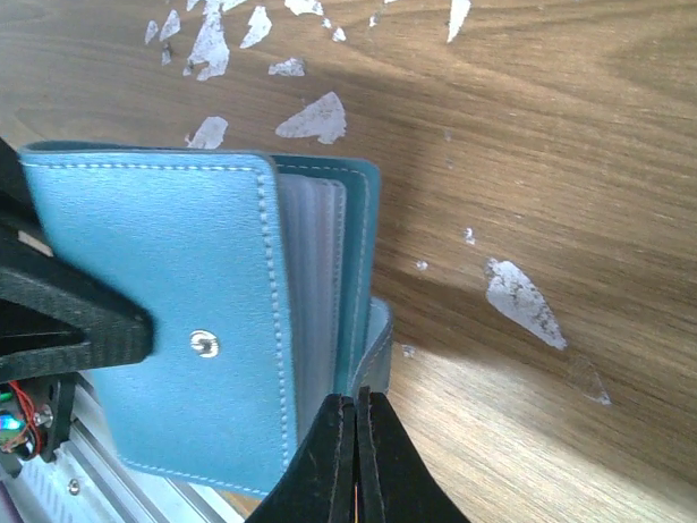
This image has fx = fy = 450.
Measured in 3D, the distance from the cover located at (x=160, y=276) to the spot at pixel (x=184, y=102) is 129 mm.
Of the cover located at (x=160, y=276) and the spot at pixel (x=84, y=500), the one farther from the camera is the spot at pixel (x=84, y=500).
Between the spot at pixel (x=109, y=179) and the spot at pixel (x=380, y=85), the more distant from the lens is the spot at pixel (x=380, y=85).
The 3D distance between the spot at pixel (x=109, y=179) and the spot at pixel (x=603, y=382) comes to 132 mm.
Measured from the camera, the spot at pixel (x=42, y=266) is 111 mm away.
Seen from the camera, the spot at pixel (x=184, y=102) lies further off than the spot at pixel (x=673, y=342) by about 108 mm.
